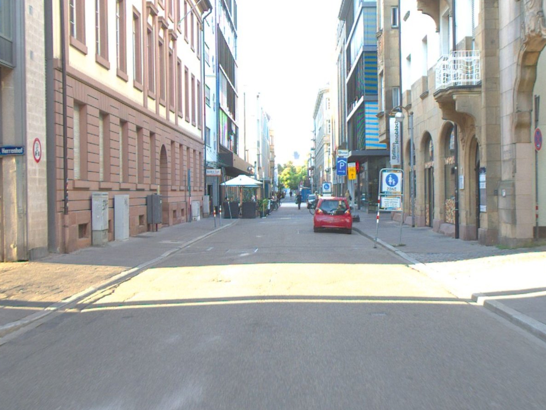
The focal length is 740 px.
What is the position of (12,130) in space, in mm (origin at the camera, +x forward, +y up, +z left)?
(17072, 1615, 5925)

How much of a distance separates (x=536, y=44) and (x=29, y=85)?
11813 mm

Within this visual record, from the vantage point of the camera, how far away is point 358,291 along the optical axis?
1221 cm

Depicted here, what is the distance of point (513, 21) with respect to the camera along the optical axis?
18.7 meters

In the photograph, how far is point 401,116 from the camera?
3071cm

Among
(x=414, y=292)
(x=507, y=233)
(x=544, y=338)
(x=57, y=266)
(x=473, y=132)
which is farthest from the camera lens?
(x=473, y=132)

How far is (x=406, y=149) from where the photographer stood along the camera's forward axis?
34.4 metres

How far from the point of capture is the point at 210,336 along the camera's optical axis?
8437 millimetres

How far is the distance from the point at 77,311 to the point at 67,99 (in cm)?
956

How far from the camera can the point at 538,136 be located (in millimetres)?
19049

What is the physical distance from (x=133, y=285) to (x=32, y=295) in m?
1.99

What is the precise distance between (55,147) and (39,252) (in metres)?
2.81

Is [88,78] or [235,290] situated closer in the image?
[235,290]

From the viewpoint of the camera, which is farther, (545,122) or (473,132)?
(473,132)

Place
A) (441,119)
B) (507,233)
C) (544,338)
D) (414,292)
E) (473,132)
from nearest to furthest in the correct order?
(544,338), (414,292), (507,233), (473,132), (441,119)

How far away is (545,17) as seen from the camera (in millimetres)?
16163

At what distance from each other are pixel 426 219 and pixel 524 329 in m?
22.0

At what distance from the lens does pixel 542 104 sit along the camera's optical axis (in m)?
19.8

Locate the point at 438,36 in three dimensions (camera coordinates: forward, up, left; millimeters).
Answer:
(26293, 5744, -5950)

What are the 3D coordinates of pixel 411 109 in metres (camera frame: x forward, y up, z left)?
(32.43, 4.02, -6.12)

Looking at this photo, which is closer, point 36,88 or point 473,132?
point 36,88

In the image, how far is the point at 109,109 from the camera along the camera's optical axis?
80.9ft

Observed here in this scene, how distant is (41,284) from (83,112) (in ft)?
31.0
